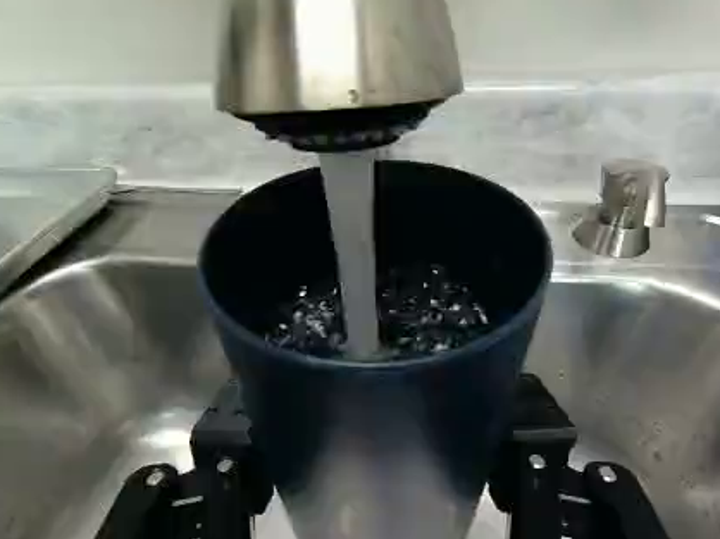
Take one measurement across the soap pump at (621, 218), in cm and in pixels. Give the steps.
Actual size ≈ 6.8 cm
Edges: (605, 255), (647, 164)
Size in pixels = √((647 − 605)² + (255 − 164)²) = 100 px
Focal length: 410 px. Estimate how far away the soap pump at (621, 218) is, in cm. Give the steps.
Depth = focal length × actual size / size in pixels = 410 × 6.8 / 100 = 27.9 cm
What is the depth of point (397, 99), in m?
0.072
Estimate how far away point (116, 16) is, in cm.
36.5
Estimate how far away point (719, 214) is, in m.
0.344
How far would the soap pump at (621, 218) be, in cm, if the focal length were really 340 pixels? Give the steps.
Depth = focal length × actual size / size in pixels = 340 × 6.8 / 100 = 23.1 cm
